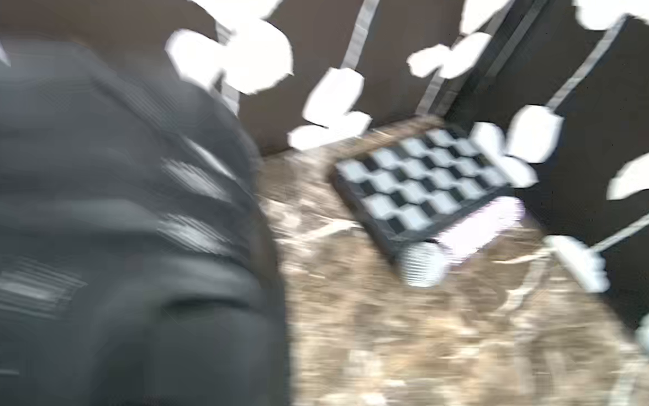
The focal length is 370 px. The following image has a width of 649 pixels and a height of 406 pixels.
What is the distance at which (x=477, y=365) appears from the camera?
43.6 centimetres

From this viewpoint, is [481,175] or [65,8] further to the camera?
[481,175]

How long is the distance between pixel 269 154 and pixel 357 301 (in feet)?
0.76

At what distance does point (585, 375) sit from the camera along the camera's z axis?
0.47 m

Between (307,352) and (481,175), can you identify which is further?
(481,175)

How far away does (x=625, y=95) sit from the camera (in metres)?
0.51

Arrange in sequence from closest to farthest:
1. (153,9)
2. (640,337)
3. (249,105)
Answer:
(153,9) < (249,105) < (640,337)

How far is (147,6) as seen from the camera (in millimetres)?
333

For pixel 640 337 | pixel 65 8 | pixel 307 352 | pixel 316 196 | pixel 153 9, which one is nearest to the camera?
pixel 65 8

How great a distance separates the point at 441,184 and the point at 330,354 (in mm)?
297

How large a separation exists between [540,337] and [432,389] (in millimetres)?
191

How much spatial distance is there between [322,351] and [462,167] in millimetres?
366

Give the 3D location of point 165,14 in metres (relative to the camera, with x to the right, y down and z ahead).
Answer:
(-0.143, -0.156, 0.345)

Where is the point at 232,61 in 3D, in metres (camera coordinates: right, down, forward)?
(-0.102, -0.142, 0.420)

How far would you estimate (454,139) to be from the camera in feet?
2.10

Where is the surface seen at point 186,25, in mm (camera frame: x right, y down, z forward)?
(-130, -155, 363)

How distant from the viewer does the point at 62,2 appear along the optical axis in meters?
0.29

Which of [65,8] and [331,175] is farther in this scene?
[331,175]

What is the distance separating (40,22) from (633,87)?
2.129ft

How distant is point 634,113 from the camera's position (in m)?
0.51

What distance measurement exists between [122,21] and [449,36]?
1.489 feet

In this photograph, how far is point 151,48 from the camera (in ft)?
1.18

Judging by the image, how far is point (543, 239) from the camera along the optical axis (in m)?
0.61
